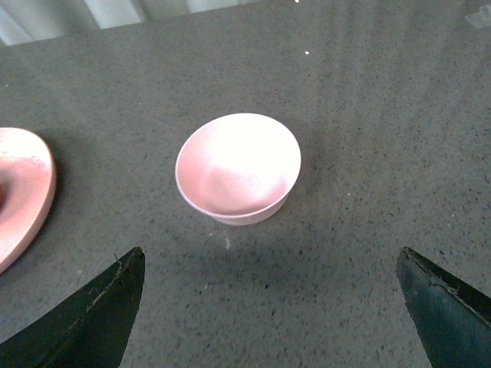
> Relative to the plate located at x=28, y=174, is steering to the right a move away from or toward it?
1. away from
2. toward
1
> To drag the plate located at x=28, y=174 toward the middle of the image, which side of it do you hold, left or right?
1. left
2. right
2
